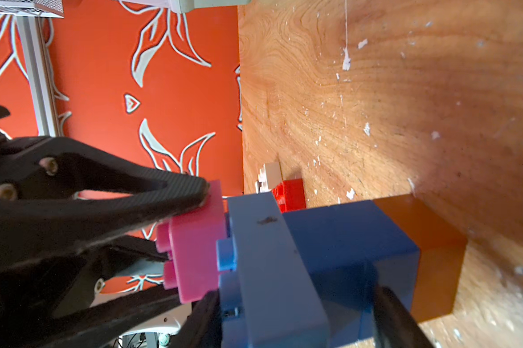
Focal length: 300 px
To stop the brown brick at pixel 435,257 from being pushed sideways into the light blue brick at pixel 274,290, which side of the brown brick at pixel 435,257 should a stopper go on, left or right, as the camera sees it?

left

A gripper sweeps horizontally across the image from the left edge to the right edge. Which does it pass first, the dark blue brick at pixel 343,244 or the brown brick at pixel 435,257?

the dark blue brick

